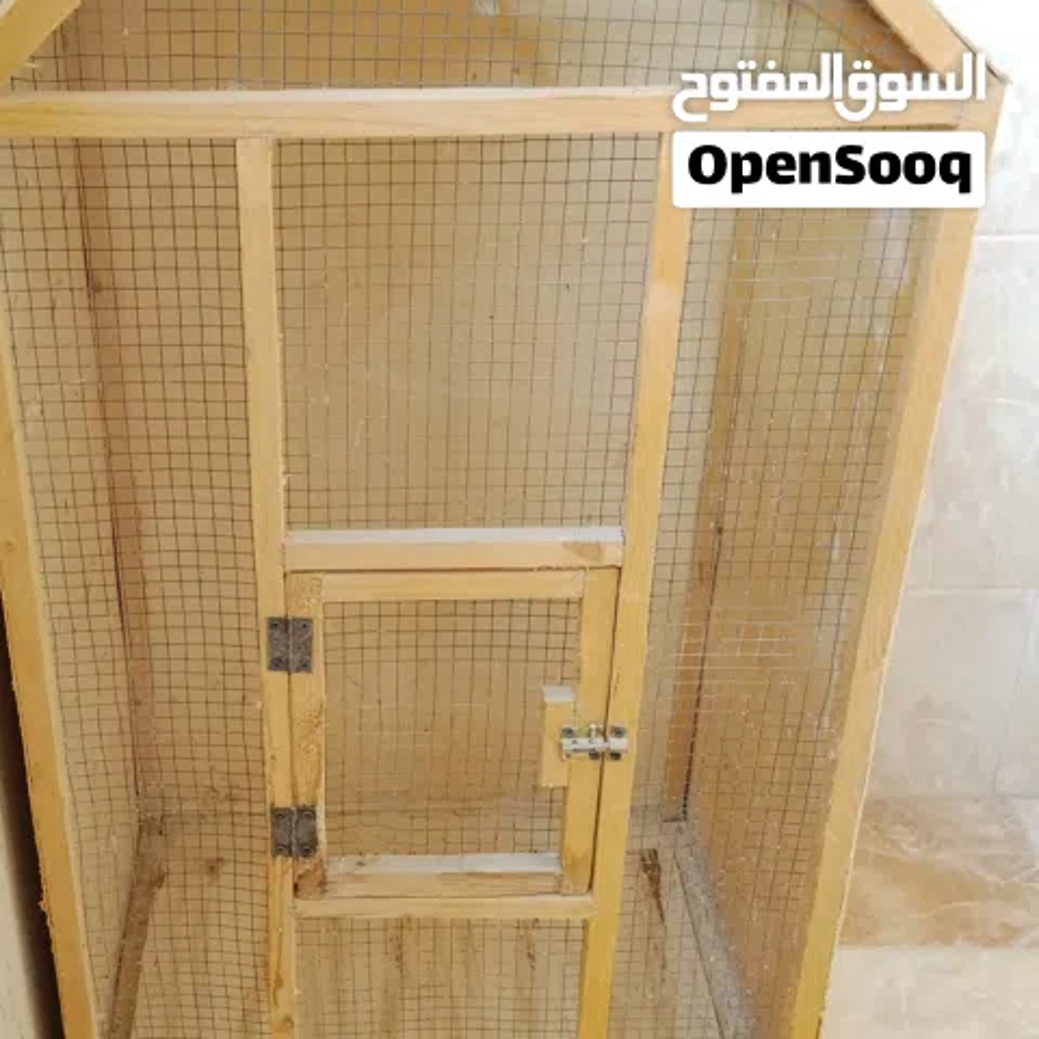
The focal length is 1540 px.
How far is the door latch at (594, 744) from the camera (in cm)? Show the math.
Opposite edges: (558, 742), (629, 742)
Actual size ~ 4.9 cm
Size in pixels = 629 - 558 = 71 px
Depth = focal length * actual size / size in pixels = 1540 * 4.9 / 71 = 106.3 cm
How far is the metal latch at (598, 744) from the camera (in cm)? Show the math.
Opposite edges: (558, 741), (629, 743)
Actual size ~ 4.9 cm
Size in pixels = sqrt((629 - 558)**2 + (743 - 741)**2) = 71 px
Depth = focal length * actual size / size in pixels = 1540 * 4.9 / 71 = 106.3 cm
